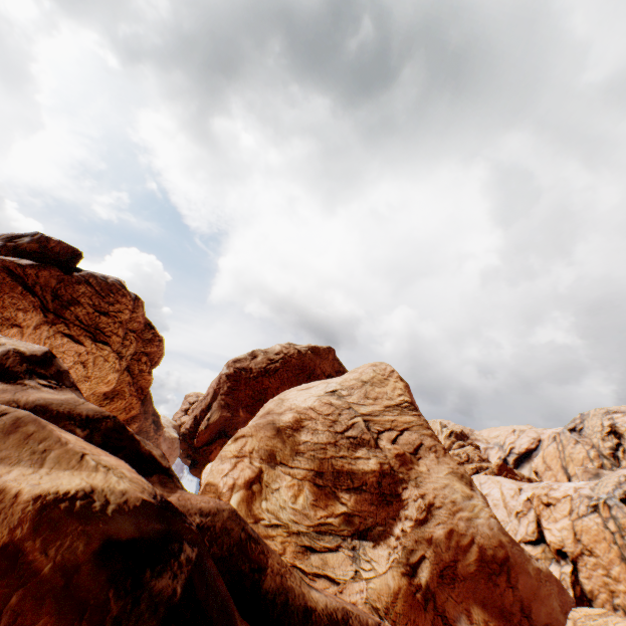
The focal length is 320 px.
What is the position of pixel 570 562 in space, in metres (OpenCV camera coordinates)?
(27.90, 27.12, 35.30)

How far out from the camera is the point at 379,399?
34.7 metres

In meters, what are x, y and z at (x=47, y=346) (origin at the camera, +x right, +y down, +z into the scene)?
(-18.54, 2.36, 22.38)

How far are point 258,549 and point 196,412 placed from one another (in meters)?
50.3

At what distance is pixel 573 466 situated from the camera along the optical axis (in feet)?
240

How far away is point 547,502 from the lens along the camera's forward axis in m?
40.8

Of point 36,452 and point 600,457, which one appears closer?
point 36,452

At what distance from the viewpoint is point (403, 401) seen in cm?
3448

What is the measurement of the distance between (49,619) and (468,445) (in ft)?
298

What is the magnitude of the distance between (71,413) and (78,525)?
4.62m

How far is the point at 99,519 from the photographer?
2212 millimetres

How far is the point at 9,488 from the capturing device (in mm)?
2129

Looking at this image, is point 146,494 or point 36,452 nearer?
point 36,452

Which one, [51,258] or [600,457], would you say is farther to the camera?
[600,457]

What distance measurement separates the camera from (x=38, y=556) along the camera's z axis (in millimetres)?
1910

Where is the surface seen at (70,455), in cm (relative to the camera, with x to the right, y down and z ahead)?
(-200, 118, 266)

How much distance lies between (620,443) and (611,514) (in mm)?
48150

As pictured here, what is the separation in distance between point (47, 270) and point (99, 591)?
29871mm

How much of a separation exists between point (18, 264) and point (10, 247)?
2.49m

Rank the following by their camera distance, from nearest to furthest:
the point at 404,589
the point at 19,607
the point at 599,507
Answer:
the point at 19,607, the point at 404,589, the point at 599,507

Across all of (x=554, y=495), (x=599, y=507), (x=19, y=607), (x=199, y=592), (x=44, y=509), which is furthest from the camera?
(x=554, y=495)

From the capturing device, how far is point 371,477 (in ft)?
82.9

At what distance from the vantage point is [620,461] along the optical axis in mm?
66482
